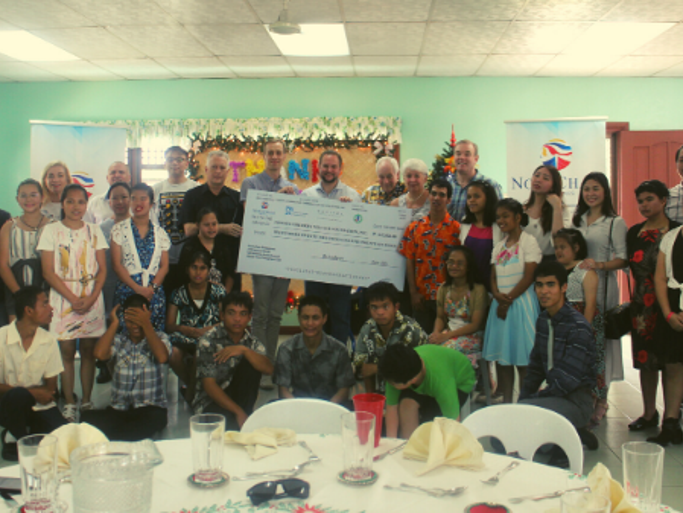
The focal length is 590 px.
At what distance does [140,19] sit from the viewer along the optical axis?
213 inches

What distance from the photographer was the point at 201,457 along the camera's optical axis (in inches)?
57.1

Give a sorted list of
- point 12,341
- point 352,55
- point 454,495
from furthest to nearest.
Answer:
1. point 352,55
2. point 12,341
3. point 454,495

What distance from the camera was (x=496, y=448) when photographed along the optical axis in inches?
95.3

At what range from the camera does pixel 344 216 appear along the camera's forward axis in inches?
166

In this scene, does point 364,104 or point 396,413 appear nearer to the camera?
point 396,413

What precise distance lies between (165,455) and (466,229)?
9.47 ft

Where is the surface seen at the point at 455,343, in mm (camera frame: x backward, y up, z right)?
(-3712, -545, 718)

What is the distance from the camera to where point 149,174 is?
317 inches

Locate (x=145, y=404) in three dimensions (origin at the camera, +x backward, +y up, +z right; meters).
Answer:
(-3.42, -0.85, -1.13)

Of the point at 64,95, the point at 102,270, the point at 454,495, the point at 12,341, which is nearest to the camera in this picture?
the point at 454,495

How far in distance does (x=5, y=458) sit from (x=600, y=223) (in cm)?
391

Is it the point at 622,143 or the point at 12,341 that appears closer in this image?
the point at 12,341

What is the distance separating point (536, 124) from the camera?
6952 mm

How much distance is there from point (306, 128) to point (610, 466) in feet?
18.1

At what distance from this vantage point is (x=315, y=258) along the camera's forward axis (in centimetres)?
423

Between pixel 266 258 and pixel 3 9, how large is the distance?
3.44 m

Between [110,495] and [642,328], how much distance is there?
3435 mm

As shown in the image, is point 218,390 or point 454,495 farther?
point 218,390

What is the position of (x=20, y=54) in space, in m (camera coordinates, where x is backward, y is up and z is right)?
(-6.62, 2.26, -3.59)

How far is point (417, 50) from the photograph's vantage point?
6.49 metres

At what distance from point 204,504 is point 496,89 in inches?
287

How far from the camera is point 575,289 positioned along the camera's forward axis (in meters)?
3.70
